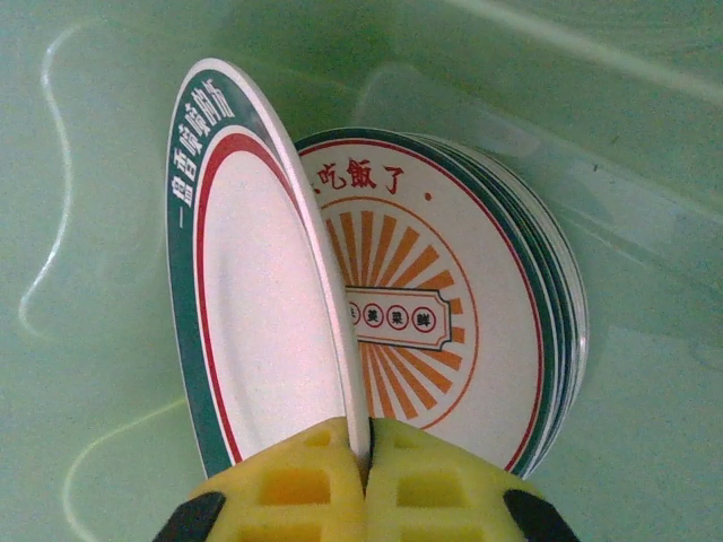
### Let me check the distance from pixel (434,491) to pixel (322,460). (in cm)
approximately 1.9 centimeters

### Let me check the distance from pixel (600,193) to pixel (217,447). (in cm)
approximately 20.3 centimeters

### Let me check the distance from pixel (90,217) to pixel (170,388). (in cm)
approximately 10.6 centimeters

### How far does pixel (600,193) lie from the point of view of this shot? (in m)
approximately 0.184 meters

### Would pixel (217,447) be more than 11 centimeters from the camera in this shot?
yes

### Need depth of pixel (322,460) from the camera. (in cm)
approximately 7.1 centimeters

